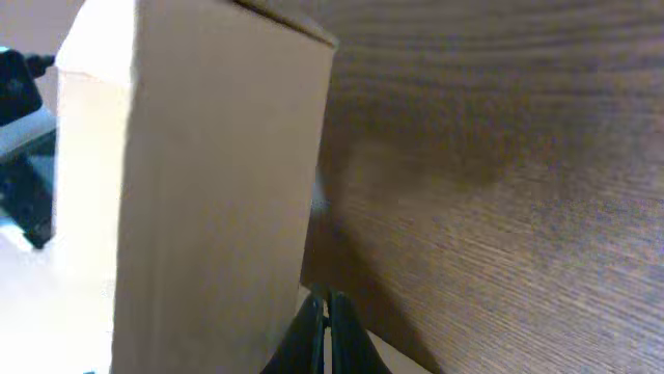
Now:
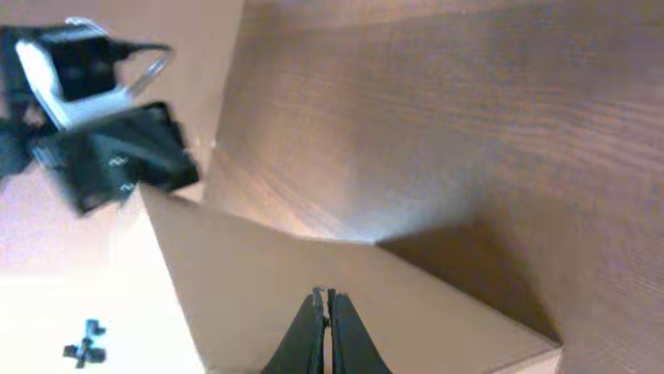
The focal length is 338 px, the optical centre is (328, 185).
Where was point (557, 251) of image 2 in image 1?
[396, 228]
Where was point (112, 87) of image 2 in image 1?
moved
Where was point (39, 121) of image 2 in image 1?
out of view
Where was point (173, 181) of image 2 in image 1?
moved
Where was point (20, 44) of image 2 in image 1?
out of view
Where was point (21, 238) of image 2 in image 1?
out of view
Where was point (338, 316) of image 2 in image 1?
on the gripper
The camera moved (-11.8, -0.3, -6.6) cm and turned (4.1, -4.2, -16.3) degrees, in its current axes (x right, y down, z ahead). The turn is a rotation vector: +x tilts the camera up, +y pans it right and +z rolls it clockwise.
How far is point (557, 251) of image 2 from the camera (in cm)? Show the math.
In image 1: (396, 228)
Lens distortion: small
Corrected for the turn = (396, 228) rotated by (-4.1, 4.2, 16.3) degrees = (404, 275)
Shift in x = 404 - 557 = -153 px
Pixels from centre = 404 - 328 = 76 px
Depth = (focal length * move right - pixels from centre * move ahead) / shift = (338 * (-11.8) - 76 * (-6.6)) / (-153) = (-3988.4 - (-501.6)) / (-153) = -3486.8 / (-153) = 22.8 cm
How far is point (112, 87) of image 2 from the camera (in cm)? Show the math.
In image 1: it moved, so can't triangulate
Depth by eye: about 25.3 cm
